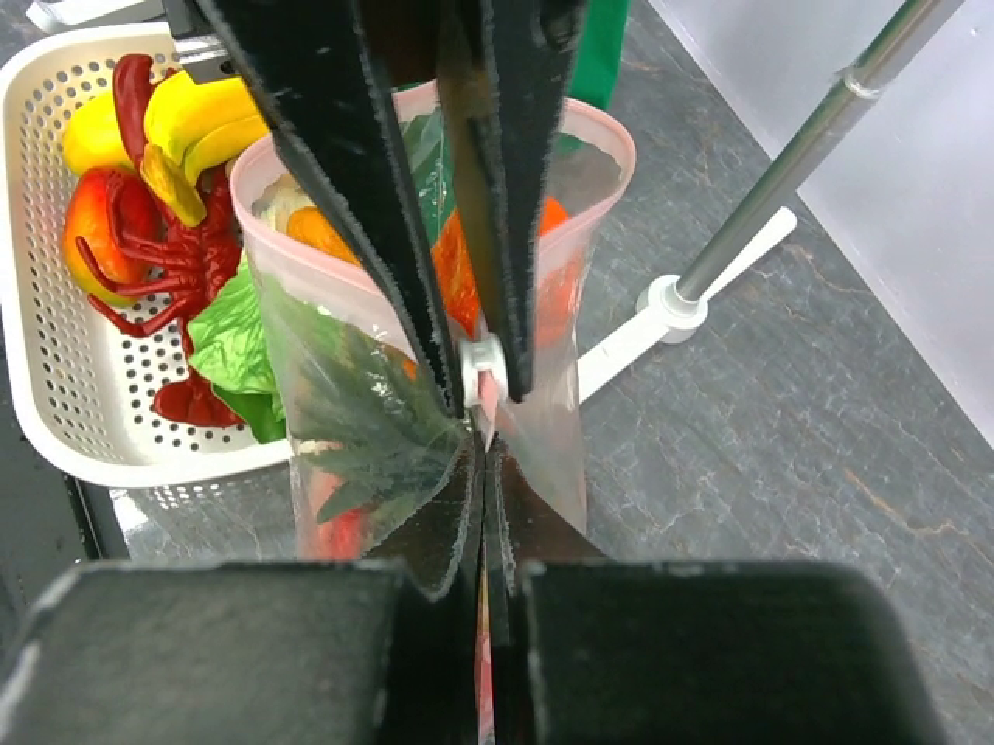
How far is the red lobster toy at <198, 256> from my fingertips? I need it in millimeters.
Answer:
366 mm.
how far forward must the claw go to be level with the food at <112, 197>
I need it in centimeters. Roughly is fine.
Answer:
28 cm.
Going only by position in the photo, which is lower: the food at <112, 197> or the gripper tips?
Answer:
The gripper tips.
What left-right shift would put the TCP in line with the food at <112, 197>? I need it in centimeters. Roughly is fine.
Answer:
Left by 26 cm.
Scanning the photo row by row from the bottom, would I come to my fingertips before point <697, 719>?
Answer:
No.
